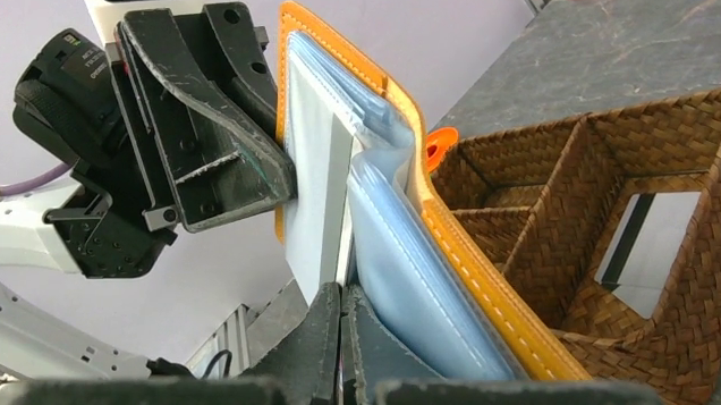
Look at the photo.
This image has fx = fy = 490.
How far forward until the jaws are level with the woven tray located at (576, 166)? About 0.201 metres.
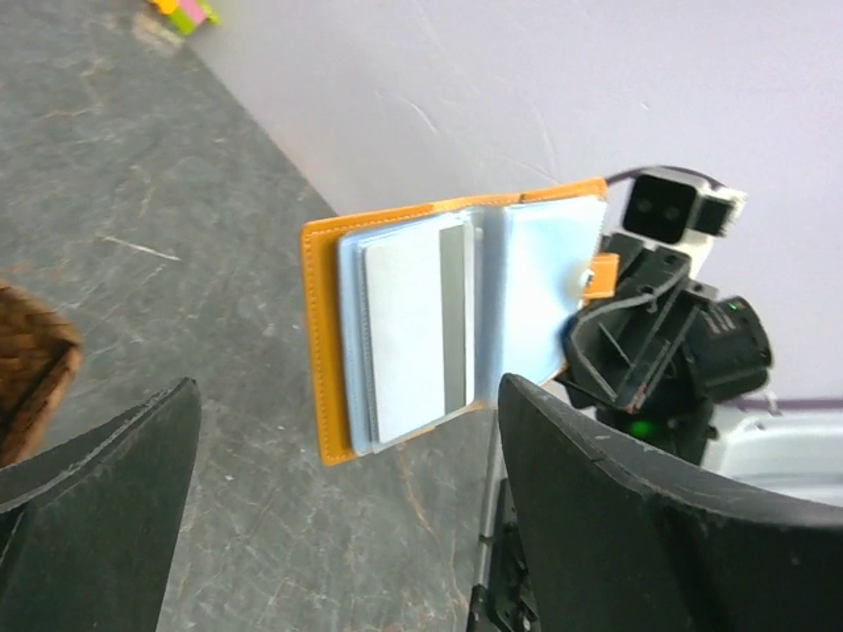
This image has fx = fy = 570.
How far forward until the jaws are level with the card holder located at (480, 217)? About 0.103 metres.
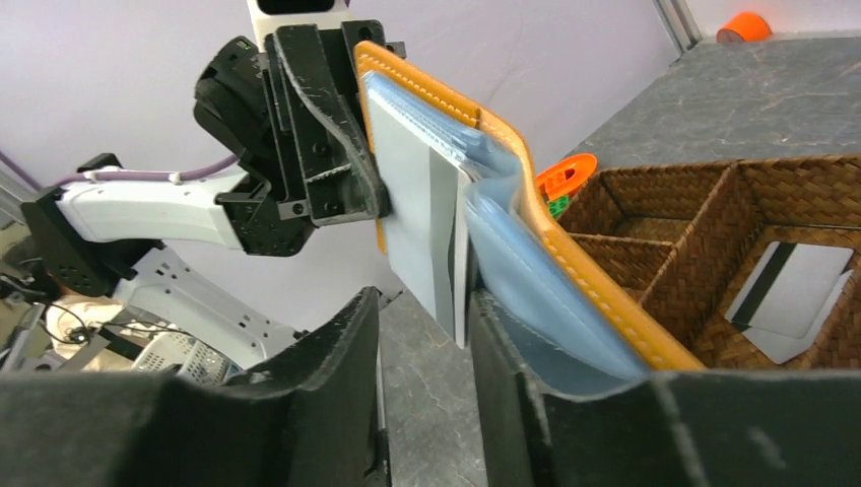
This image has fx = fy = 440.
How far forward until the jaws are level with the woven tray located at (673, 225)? About 0.226 metres.
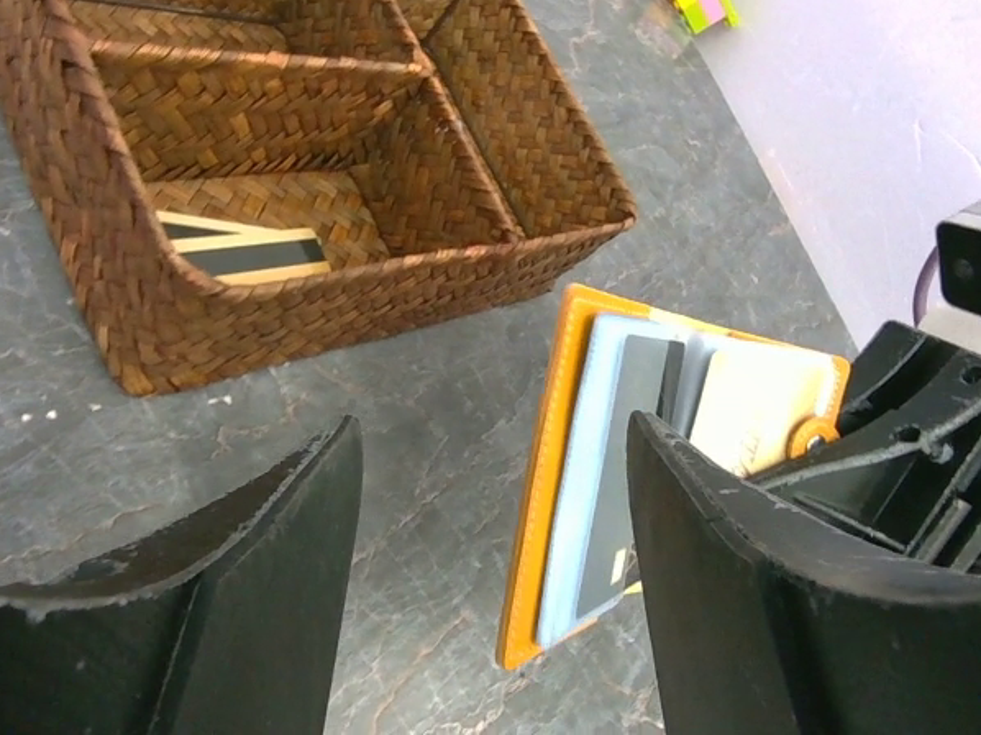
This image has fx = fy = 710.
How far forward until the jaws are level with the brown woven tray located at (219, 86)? About 0.162 metres.
